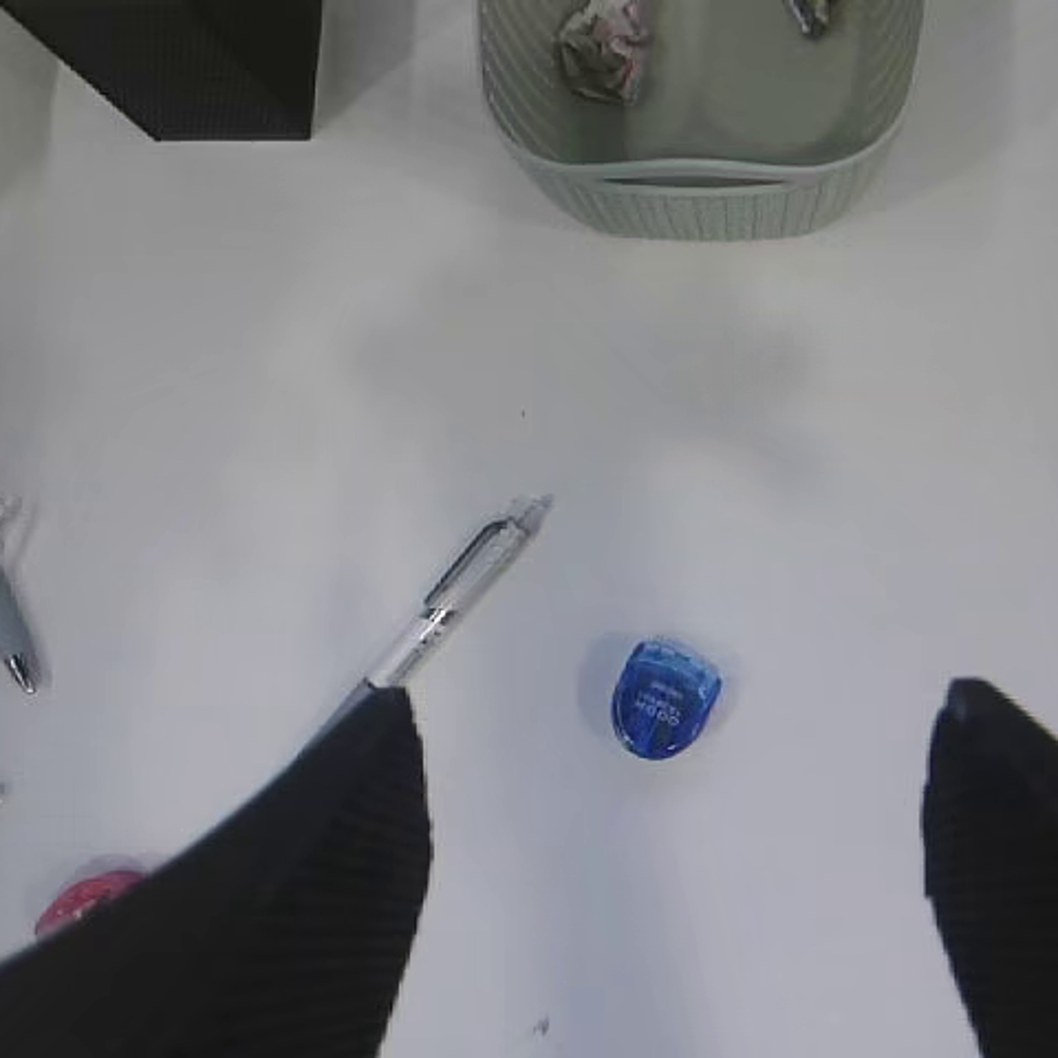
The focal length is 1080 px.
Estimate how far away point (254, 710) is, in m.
0.432
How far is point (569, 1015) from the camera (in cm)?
40.3
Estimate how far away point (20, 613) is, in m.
0.446
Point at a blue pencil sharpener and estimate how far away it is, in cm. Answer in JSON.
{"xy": [666, 693], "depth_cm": 40.1}
